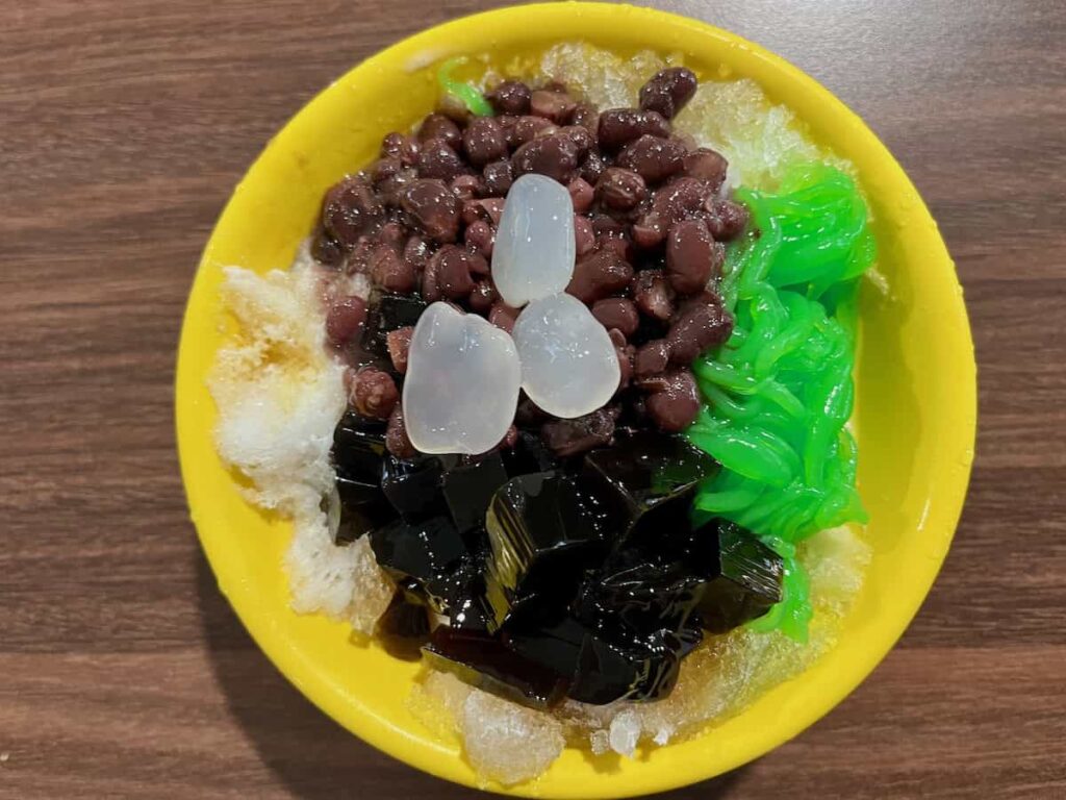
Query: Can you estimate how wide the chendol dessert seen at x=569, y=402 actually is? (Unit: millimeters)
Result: Close to 126 millimeters.
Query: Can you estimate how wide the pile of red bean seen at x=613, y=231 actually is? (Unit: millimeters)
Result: Close to 83 millimeters.
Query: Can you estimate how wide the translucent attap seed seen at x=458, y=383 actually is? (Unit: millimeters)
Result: Close to 21 millimeters.
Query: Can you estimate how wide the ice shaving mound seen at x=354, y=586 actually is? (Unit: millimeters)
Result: Close to 125 millimeters.
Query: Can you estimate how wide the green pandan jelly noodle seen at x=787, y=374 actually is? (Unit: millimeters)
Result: Close to 32 millimeters.
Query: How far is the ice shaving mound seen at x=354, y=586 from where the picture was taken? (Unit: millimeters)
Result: Depth: 225 millimeters.
